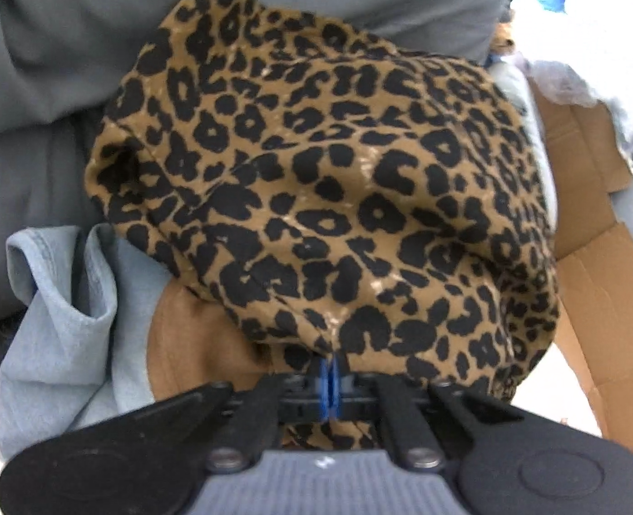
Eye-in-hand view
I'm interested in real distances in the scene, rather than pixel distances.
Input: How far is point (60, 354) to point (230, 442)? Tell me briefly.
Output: 0.152 metres or so.
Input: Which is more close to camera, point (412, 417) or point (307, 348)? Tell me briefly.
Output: Point (412, 417), I think.
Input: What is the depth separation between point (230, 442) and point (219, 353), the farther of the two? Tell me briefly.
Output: Point (219, 353) sits 0.111 metres further back.
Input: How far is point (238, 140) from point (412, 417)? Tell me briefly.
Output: Looks like 0.171 metres.
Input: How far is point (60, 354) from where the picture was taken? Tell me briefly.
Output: Estimated at 0.144 metres.
